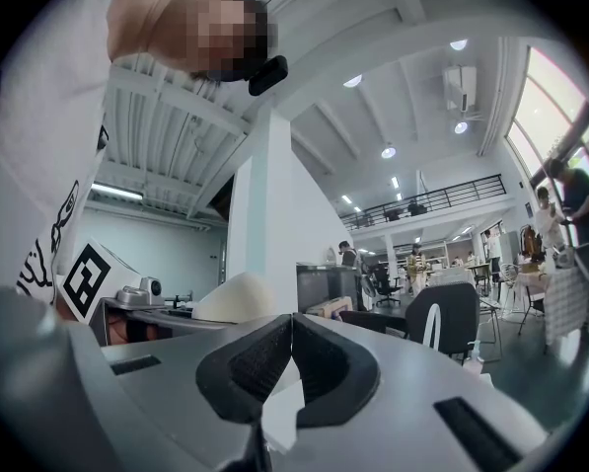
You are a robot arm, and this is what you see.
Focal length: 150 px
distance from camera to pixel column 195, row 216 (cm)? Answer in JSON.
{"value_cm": 320.4}
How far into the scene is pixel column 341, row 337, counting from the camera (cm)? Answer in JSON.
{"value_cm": 6.5}
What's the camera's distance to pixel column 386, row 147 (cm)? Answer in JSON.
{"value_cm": 431.8}
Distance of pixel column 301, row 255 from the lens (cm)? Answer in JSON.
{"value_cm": 242.7}
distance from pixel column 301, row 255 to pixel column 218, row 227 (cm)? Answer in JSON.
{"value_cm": 250.5}
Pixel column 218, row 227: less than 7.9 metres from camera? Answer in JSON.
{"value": true}
